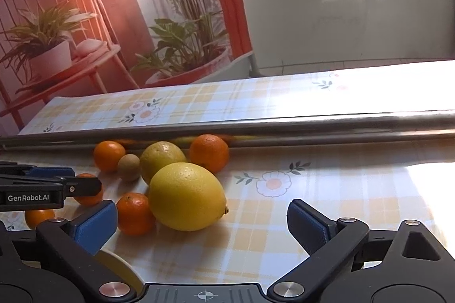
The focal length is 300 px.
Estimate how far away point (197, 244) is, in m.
0.227
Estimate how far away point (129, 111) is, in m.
0.443
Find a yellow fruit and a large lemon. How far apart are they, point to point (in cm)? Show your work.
Yellow fruit: pixel (159, 154), depth: about 26.7 cm
Large lemon: pixel (186, 197), depth: about 21.4 cm
Difference across the image: about 3.9 cm
Depth difference = 26.7 - 21.4 = 5.3 cm
Straight-line distance = sqrt(difference across the image^2 + depth difference^2) = sqrt(3.9^2 + 5.3^2) = 6.6 cm
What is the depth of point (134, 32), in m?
0.924
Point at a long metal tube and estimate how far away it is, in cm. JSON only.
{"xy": [384, 127], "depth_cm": 23.2}
